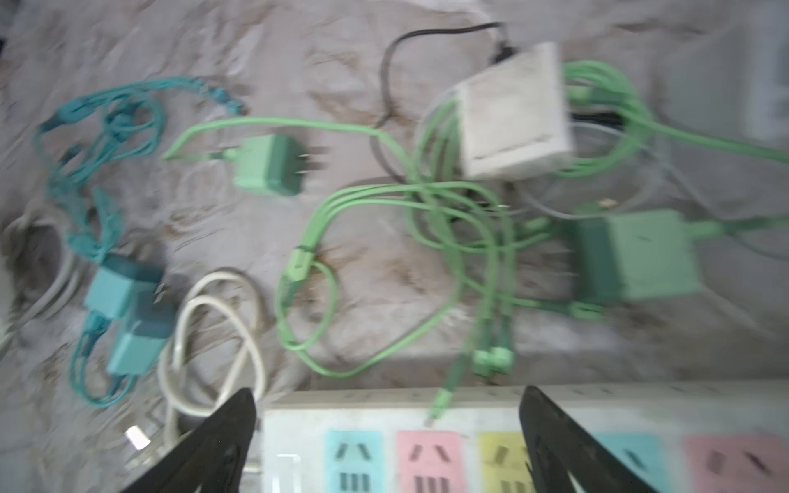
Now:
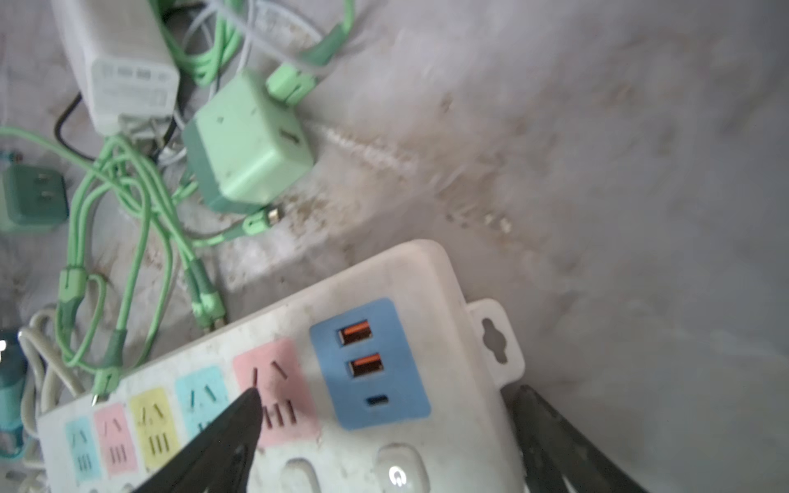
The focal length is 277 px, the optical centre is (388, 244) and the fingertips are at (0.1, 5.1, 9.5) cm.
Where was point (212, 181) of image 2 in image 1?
[615, 280]
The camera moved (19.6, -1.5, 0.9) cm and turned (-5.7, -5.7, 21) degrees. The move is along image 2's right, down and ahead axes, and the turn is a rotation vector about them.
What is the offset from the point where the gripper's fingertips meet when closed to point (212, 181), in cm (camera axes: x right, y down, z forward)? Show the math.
Match in image 1: (615, 280)
Lens distortion: small
Without the rotation = (615, 280) rotated by (5.7, 5.7, -21) degrees = (659, 158)
Parallax in x = 659 - 212 = 447 px
Pixels from centre = 659 - 388 = 271 px
Depth = (focal length · move right - pixels from centre · move ahead) / parallax = (277 · 19.6 - 271 · 0.9) / 447 = (5429.2 - 243.9) / 447 = 5185.3 / 447 = 11.6 cm
Right of the camera = (x - centre x) · depth / focal length = (212 - 388) · 11.6 / 277 = -7.4 cm
Down from the camera = (y - centre y) · depth / focal length = (181 - 244) · 11.6 / 277 = -2.6 cm
Offset = (right, down, depth) - fingertips = (-7.4, -2.6, 11.6) - (0.1, 5.1, 9.5) = (-7.5, -7.7, 2.1) cm
Would closing now pinch that exact spot? no
